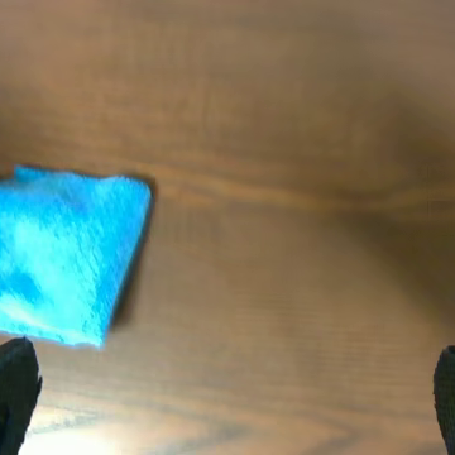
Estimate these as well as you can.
> How much does the wrist need to advance for the fingertips to be even with the blue cloth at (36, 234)? A rough figure will do.
204 mm
> How far must the arm move sideways so the gripper is aligned with the blue cloth? A rough figure will do.
left: 149 mm
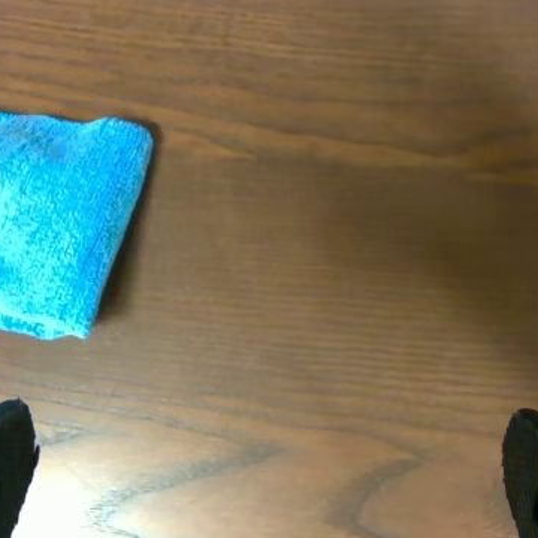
> How much does the wrist need to advance for the fingertips to be even with the blue cloth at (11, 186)? A rough figure will do.
188 mm
> How far must the arm move sideways so the gripper is aligned with the blue cloth? A rough figure will do.
left: 141 mm
